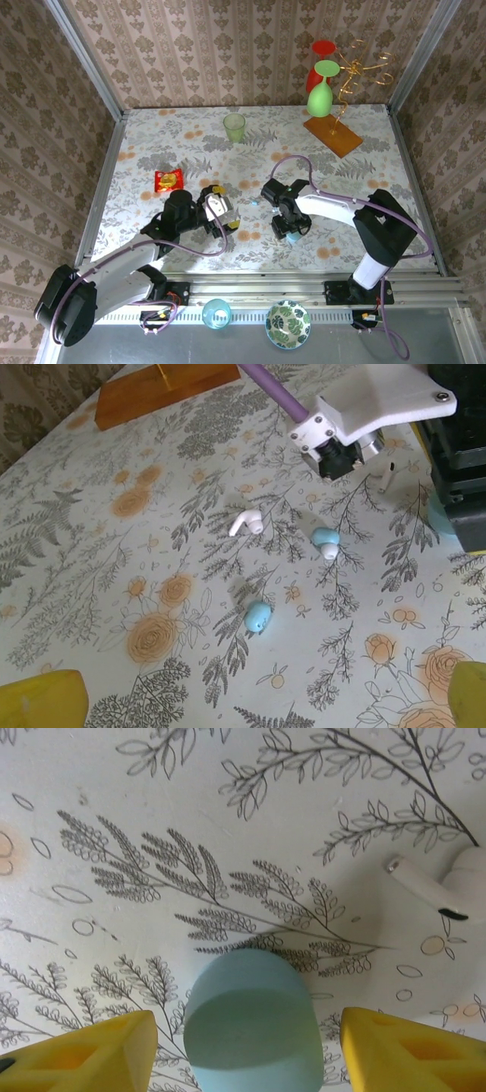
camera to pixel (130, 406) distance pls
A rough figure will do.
~511 mm

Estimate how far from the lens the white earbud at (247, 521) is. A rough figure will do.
~306 mm

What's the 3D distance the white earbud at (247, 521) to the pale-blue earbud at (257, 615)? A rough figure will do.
~93 mm

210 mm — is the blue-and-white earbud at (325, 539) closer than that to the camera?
no

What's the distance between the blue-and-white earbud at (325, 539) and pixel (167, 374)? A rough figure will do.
~413 mm

